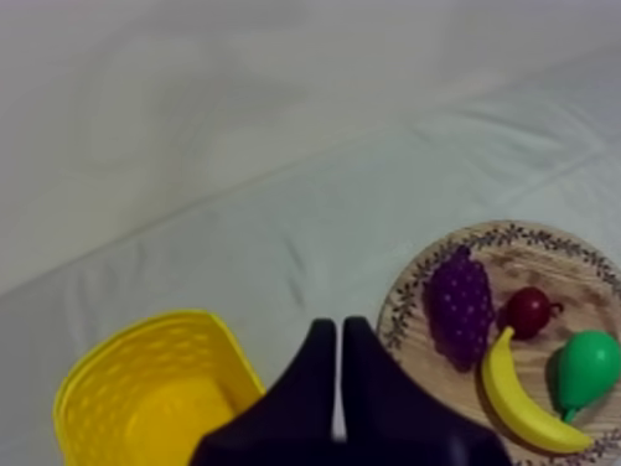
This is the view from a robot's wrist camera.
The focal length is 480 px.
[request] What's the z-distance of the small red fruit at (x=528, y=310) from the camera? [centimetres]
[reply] It's 46.2 cm away.
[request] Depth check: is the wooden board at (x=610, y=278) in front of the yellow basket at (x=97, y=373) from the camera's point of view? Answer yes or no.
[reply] no
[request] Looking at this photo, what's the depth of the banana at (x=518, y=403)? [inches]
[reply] Around 16.0 in.
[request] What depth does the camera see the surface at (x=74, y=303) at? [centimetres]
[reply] It's about 58.5 cm away.
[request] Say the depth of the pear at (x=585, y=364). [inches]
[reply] I'd estimate 15.7 in.
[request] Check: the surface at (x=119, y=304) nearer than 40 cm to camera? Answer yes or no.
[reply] no
